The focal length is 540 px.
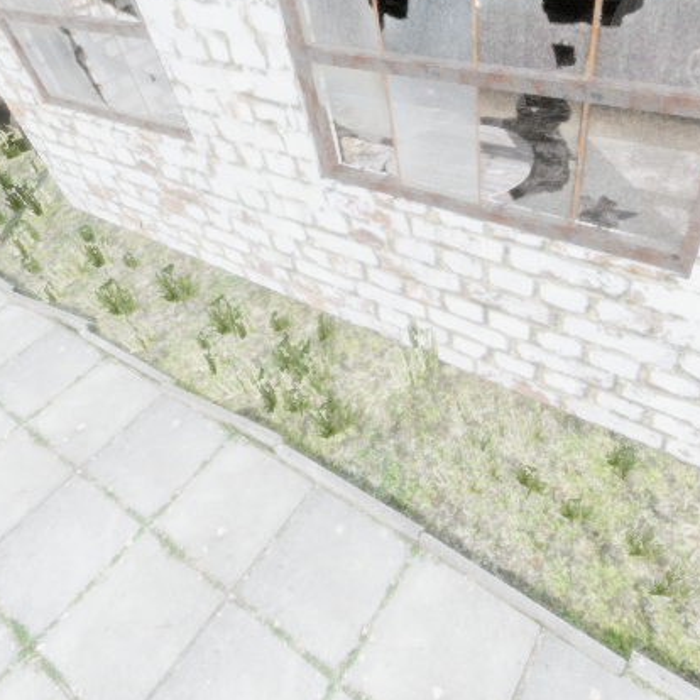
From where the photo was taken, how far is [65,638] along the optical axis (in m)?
4.33

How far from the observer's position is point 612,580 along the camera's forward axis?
12.1 ft

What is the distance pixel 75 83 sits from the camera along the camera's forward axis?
777 centimetres

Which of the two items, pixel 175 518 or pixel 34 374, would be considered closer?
pixel 175 518

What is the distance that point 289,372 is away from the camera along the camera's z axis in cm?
556

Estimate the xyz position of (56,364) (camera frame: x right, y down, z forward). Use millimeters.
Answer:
(-3114, 110, 6323)

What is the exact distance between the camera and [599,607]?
3615 millimetres

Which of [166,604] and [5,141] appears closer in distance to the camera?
[166,604]

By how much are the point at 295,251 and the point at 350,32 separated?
807 centimetres

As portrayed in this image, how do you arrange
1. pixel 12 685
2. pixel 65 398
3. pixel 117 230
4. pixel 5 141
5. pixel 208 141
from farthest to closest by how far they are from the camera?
pixel 5 141
pixel 117 230
pixel 65 398
pixel 208 141
pixel 12 685

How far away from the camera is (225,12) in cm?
385

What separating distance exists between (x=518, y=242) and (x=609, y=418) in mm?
1765

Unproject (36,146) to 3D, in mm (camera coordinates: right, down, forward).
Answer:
(-4334, -2904, 7927)

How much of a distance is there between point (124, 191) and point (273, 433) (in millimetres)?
4174

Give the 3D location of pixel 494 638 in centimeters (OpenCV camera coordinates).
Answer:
(98, 187, 366)

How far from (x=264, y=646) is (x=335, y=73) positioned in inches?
360

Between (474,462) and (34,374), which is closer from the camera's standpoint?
(474,462)

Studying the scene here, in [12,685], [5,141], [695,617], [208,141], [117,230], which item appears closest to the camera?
[695,617]

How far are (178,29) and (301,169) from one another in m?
1.44

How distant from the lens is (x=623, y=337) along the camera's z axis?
3.61 m

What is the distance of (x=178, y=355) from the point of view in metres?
6.04

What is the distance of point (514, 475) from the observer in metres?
4.34

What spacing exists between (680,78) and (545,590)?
636cm
